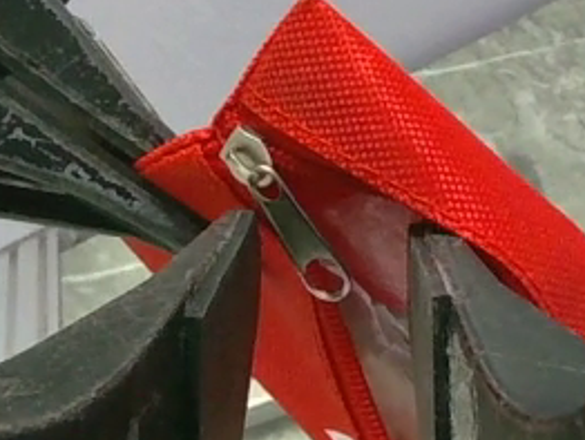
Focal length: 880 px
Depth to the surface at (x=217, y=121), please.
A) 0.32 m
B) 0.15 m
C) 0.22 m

B

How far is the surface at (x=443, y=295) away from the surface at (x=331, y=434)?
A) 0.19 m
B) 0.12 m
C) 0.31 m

B

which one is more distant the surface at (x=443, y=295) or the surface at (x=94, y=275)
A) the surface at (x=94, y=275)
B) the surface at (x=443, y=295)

A

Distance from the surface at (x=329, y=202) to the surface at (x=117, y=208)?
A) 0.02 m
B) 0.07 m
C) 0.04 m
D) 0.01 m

C

